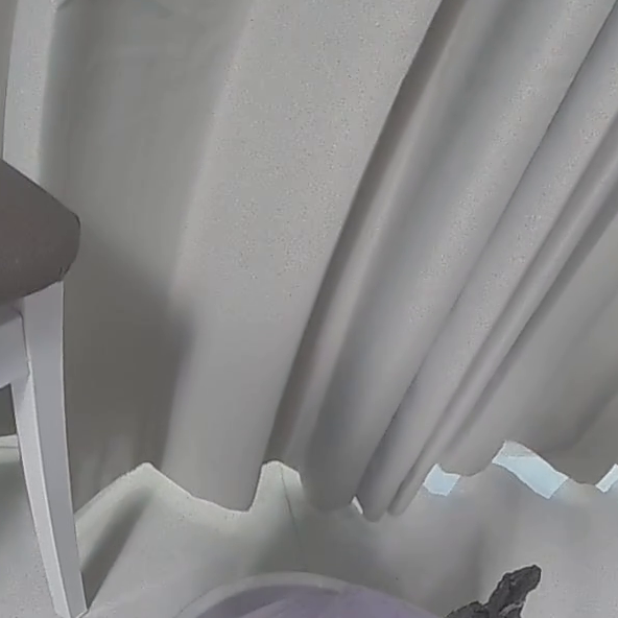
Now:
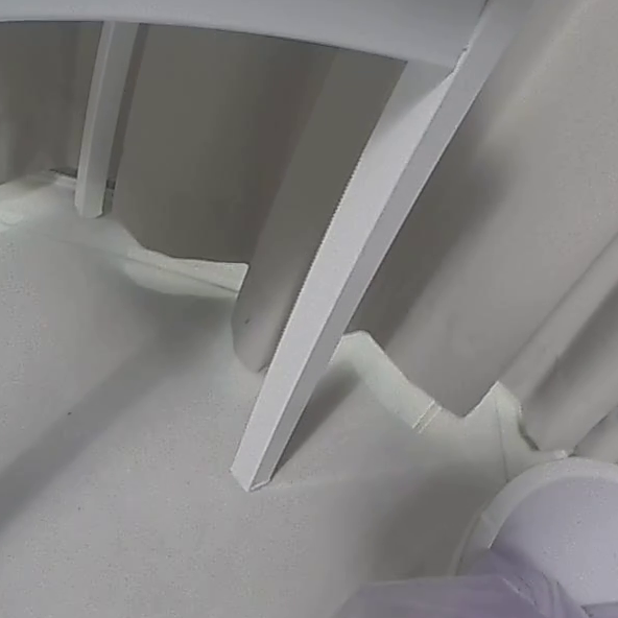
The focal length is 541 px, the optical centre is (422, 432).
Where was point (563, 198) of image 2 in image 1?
[237, 329]
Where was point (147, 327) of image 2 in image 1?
out of view
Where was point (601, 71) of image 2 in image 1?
[228, 221]
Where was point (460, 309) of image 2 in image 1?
[202, 426]
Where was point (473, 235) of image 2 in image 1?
[187, 369]
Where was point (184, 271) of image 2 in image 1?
out of view
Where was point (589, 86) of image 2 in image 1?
[224, 235]
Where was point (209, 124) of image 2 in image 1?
out of view
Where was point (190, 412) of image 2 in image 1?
[17, 569]
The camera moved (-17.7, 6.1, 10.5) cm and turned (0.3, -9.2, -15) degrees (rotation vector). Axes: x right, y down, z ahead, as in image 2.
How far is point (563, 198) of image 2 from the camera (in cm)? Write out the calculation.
In image 1: (237, 329)
Lens distortion: too large to triangulate
Depth by eye ≈ 40.7 cm
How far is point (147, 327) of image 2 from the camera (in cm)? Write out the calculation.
In image 1: out of view, so can't triangulate
Depth by eye ≈ 49.0 cm
